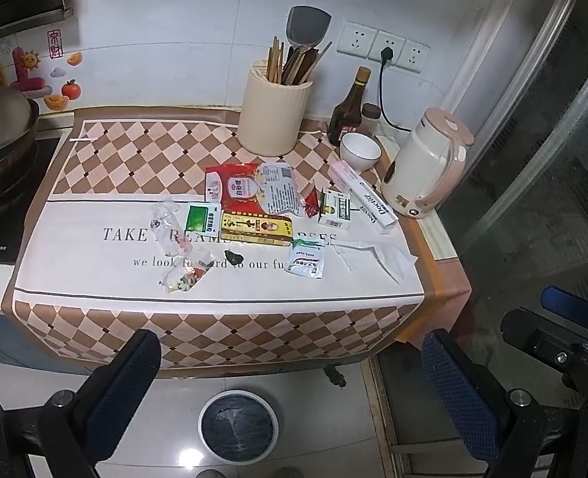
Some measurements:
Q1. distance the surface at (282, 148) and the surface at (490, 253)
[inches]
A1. A straight line from the surface at (282, 148) to the surface at (490, 253) would be 25.2 in long.

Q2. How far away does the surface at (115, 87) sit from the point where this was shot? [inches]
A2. The surface at (115, 87) lies at roughly 26.4 in from the camera.

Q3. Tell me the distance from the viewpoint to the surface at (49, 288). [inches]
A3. The camera sees the surface at (49, 288) at a depth of 17.5 in.

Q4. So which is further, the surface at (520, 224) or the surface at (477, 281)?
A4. Checking the surface at (520, 224) against the surface at (477, 281), the farther from the camera turns out to be the surface at (477, 281).

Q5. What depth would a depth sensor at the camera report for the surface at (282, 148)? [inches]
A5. The range from the camera to the surface at (282, 148) is 30.7 in.

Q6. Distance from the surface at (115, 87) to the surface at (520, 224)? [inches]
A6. The surface at (520, 224) and the surface at (115, 87) sit about 44.1 in from each other.

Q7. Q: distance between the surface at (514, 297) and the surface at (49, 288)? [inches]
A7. The Euclidean distance from the surface at (514, 297) to the surface at (49, 288) measures 41.7 in.

